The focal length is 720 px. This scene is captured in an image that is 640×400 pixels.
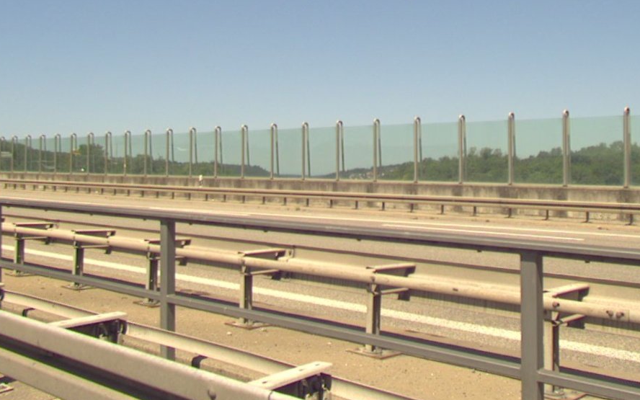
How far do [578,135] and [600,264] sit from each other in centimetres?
1220

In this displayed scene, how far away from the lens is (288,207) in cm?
3130

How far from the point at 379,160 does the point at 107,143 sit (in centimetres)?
2000

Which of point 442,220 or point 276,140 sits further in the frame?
point 276,140

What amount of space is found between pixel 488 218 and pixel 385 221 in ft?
11.8

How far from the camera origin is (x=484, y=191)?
25.9 meters

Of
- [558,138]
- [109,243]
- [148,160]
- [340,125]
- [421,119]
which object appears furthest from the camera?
[148,160]

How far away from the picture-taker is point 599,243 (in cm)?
1713

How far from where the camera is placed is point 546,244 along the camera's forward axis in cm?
1625

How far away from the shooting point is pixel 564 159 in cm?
2401

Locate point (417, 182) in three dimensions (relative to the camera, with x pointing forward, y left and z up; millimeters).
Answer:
(28132, -3827, 689)

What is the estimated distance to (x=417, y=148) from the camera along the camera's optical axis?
27719 mm

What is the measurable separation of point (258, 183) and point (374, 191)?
679 cm

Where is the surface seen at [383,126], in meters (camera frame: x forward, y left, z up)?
(29.21, -2.61, 2.93)

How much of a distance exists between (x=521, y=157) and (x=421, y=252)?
12606 mm

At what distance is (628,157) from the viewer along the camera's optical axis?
896 inches

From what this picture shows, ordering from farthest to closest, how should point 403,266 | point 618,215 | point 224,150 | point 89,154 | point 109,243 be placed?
point 89,154, point 224,150, point 618,215, point 403,266, point 109,243

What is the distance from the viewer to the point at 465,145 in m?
26.5

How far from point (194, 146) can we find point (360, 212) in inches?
495

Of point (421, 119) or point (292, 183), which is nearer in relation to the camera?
point (421, 119)

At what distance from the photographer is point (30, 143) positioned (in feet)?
161

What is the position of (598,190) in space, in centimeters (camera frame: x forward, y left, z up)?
(2313, -897, 30)

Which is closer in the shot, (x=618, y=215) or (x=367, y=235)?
(x=367, y=235)
